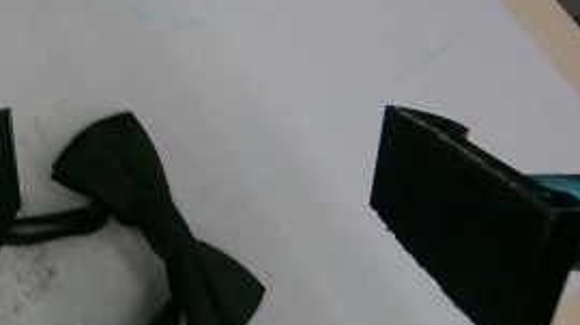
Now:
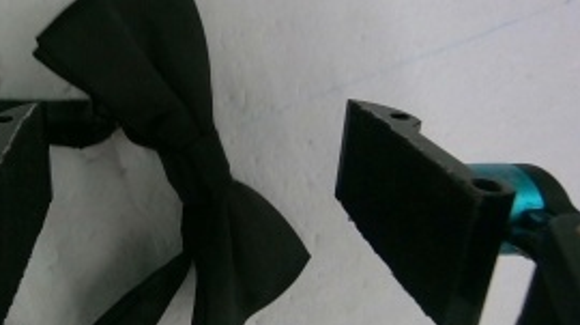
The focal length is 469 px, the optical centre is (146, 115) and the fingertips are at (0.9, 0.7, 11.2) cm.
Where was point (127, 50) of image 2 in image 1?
[109, 166]
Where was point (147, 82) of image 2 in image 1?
[125, 184]
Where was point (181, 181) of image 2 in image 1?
[160, 247]
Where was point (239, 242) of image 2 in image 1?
[211, 284]
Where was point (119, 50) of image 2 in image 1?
[103, 167]
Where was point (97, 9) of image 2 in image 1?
[85, 142]
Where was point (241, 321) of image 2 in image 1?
out of view
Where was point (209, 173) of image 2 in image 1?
[177, 236]
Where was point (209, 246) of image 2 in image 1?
[188, 287]
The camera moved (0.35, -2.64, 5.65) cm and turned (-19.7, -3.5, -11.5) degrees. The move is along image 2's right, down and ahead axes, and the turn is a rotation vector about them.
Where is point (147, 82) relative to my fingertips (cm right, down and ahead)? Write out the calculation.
Same point in image 1: (125, 184)
Lens distortion: small
Without the rotation = (125, 184) rotated by (19.7, 3.5, 11.5) degrees = (157, 19)
Shift in y = 19 - 82 = -63 px
Pixels from centre = 19 - 115 = -96 px
Depth = (focal length × move down - pixels from centre × move ahead) / shift = (469 × (-2.64) - (-96) × 5.65) / (-63) = (-1238.16 - (-542.4)) / (-63) = -695.76 / (-63) = 11.0 cm
Right of the camera = (x - centre x) × depth / focal length = (147 - 146) × 11.0 / 469 = 0.0 cm
Down from the camera = (y - centre y) × depth / focal length = (82 - 115) × 11.0 / 469 = -0.8 cm
Offset = (right, down, depth) - fingertips = (0.0, -0.8, 11.0) - (0.9, 0.7, 11.2) = (-0.9, -1.5, -0.2) cm
If I closed now, would that point be between the fingertips? maybe
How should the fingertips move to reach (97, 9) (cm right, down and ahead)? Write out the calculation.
Same point in image 1: (85, 142)
Lens distortion: small
Without the rotation = (85, 142) rotated by (19.7, 3.5, 11.5) degrees = (124, -32)
Shift in y = -32 - 9 = -41 px
Pixels from centre = -32 - 115 = -147 px
Depth = (focal length × move down - pixels from centre × move ahead) / shift = (469 × (-2.64) - (-147) × 5.65) / (-41) = (-1238.16 - (-830.55)) / (-41) = -407.61 / (-41) = 9.9 cm
Right of the camera = (x - centre x) × depth / focal length = (97 - 146) × 9.9 / 469 = -1.0 cm
Down from the camera = (y - centre y) × depth / focal length = (9 - 115) × 9.9 / 469 = -2.2 cm
Offset = (right, down, depth) - fingertips = (-1.0, -2.2, 9.9) - (0.9, 0.7, 11.2) = (-1.9, -2.9, -1.3) cm
If I closed now, would that point be between the fingertips? no
